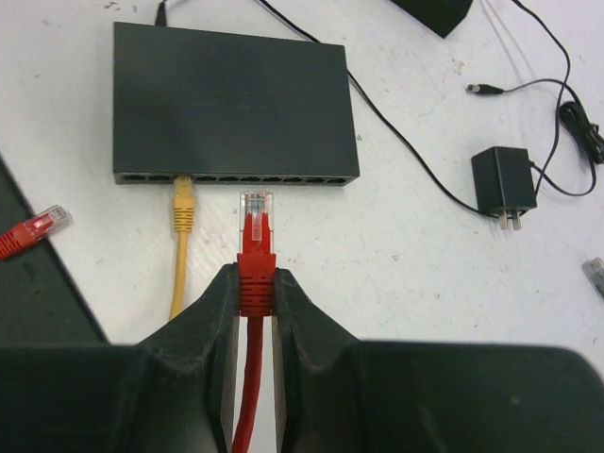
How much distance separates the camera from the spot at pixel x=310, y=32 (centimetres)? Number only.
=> 32
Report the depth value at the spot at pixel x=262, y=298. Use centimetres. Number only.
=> 14
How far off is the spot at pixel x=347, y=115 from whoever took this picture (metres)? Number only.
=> 0.29
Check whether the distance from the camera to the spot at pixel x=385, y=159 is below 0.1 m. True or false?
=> False.
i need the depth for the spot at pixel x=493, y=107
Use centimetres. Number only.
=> 37
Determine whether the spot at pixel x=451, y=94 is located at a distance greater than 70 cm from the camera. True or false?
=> False.
